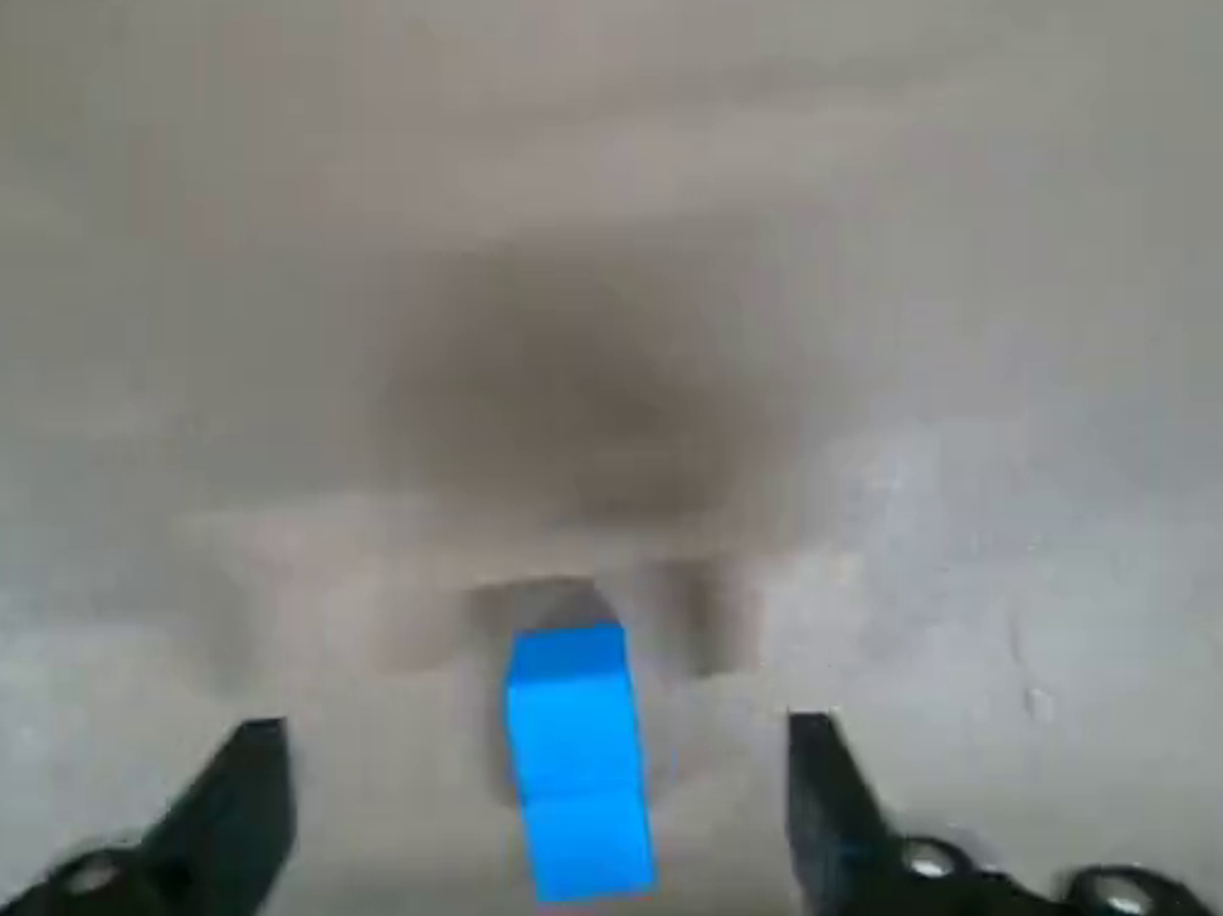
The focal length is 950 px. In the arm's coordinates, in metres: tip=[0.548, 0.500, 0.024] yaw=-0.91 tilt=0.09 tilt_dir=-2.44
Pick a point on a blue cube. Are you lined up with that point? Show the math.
Blue cube: pixel (576, 773)
Spot straight below the gripper: (545, 729)
Offset right in the picture ≈ 0.005 m
Offset up in the picture ≈ 0.000 m
Picture right, in the arm's axes = (cos(yaw), sin(yaw)) = (cos(-0.91), sin(-0.91)) = (0.614, -0.790)
Picture up, in the arm's axes = (-sin(yaw), cos(yaw)) = (0.790, 0.614)
Move = offset right × picture right + offset up × picture up = 0.005 × (0.614, -0.790) + 0.000 × (0.790, 0.614) = (0.003, -0.004) m
Target = tip + move = (0.548, 0.500) + (0.003, -0.004) = (0.551, 0.496) m
Distance to move = √(0.003² + (-0.004)²) = 0.005 m
Lined up (within 0.02 m)? 0.005 < 0.02, so yes
